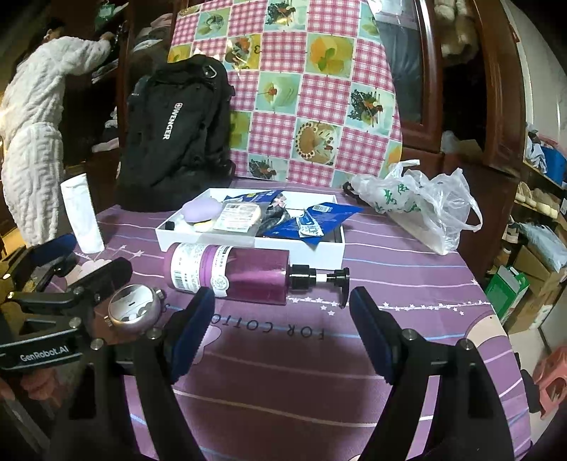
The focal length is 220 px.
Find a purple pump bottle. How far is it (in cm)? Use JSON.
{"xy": [239, 274], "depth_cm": 19.6}
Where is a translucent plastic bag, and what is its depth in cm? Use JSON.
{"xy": [412, 210], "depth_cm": 34.4}
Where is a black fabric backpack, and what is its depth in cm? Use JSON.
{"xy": [176, 154], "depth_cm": 41.4}
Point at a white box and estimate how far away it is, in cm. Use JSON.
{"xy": [325, 256], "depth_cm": 25.8}
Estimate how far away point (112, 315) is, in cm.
16.1
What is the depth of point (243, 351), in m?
0.167
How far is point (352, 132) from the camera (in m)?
0.487
